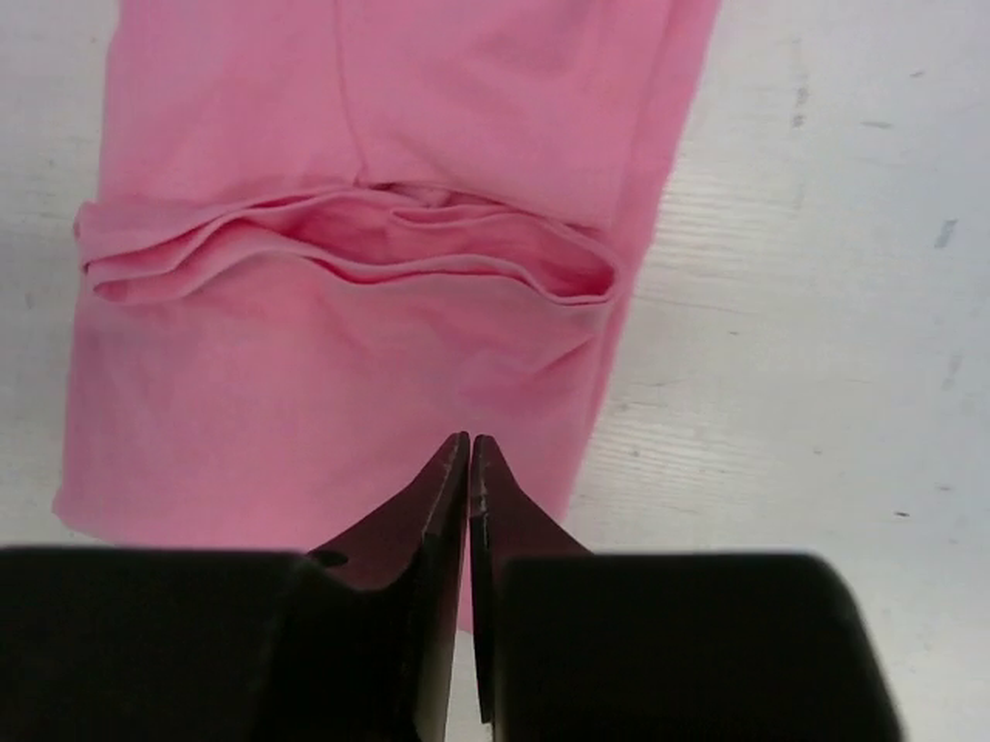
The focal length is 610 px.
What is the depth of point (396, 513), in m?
0.095
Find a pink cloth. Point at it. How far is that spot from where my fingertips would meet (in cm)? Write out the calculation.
Where the fingertips would meet: at (469, 447), depth ≈ 14.9 cm
Pink cloth: at (365, 228), depth ≈ 24.7 cm
Ahead = object depth - fingertip depth = 24.7 - 14.9 = 9.8 cm
Right of the fingertips ≈ -4.7 cm
Down from the fingertips ≈ -7.9 cm
Total distance = √(ahead² + right² + down²) = √(9.8² + (-4.7)² + (-7.9)²) = 13.4 cm
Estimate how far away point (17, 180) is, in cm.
26.4
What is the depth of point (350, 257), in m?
0.247
